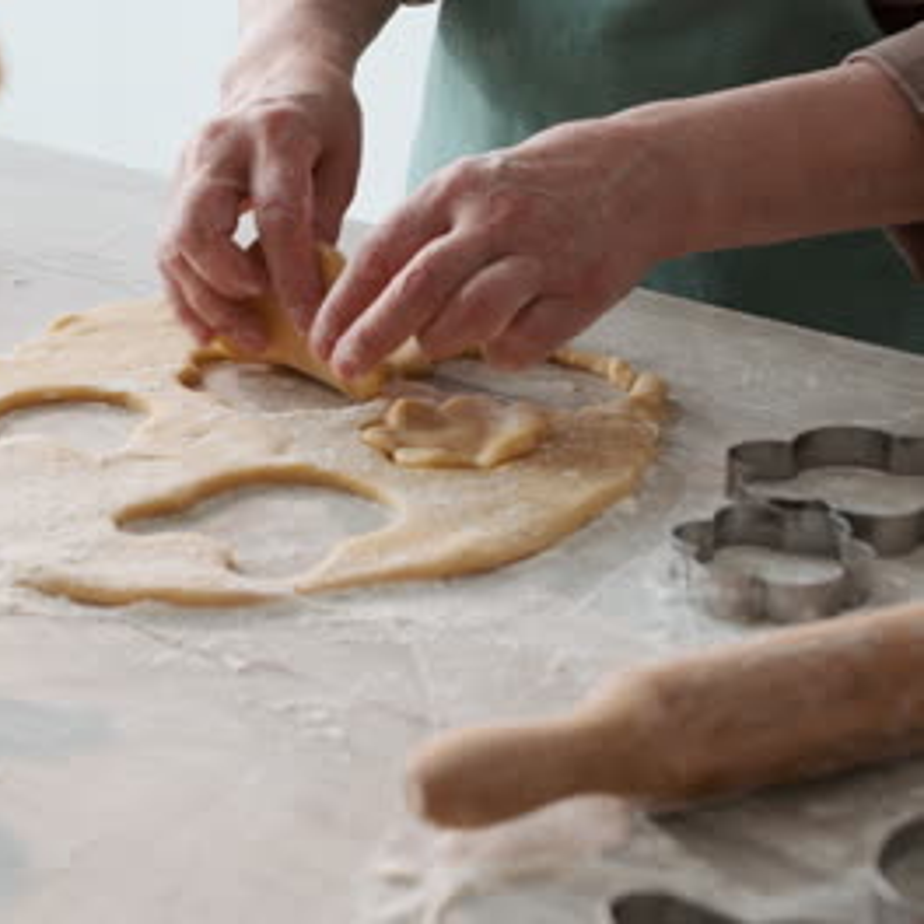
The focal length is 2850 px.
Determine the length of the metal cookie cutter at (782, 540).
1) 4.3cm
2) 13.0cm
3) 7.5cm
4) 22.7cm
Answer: 3
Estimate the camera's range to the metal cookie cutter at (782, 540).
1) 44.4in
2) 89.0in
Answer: 1
